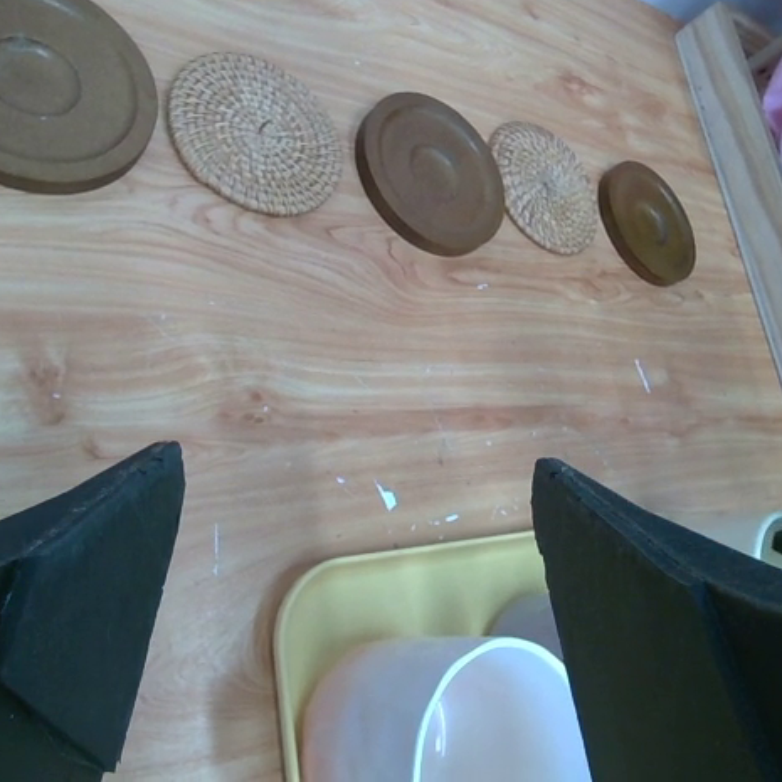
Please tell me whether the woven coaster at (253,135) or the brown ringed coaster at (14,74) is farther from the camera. woven coaster
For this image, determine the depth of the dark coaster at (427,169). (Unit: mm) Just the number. 412
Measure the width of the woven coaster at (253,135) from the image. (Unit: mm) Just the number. 98
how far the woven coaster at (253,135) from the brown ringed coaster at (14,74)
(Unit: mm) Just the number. 114
